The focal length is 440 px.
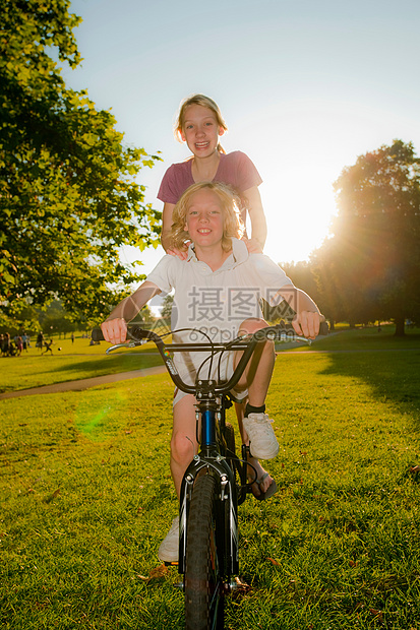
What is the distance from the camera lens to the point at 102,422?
28.3 feet

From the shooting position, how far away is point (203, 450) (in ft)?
7.13

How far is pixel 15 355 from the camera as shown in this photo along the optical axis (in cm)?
4178

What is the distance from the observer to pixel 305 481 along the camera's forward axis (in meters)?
4.40

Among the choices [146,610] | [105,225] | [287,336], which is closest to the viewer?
[287,336]

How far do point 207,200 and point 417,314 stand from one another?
101 ft

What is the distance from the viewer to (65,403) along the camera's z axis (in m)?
11.0

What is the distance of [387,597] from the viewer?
2.50 metres

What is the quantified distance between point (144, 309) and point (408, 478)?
3.22 meters

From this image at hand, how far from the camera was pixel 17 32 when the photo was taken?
30.7 feet

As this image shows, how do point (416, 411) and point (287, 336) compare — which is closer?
point (287, 336)

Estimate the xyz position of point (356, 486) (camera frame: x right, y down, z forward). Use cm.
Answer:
(139, 162, 414)

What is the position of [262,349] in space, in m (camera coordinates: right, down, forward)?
(0.31, 0.20, 2.59)

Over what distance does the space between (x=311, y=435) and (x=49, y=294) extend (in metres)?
8.20

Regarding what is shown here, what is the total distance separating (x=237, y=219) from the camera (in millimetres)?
2736

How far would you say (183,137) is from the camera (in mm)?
3496

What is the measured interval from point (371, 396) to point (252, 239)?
742 cm

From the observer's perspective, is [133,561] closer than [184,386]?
No

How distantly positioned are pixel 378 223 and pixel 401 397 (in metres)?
22.2

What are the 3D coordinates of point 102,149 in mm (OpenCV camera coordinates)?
(-2188, -3354, 8867)

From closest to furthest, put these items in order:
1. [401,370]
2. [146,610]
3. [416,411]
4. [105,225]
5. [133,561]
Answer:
[146,610] < [133,561] < [416,411] < [105,225] < [401,370]

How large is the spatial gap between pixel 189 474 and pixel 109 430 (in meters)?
6.20

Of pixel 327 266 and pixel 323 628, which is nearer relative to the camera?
pixel 323 628
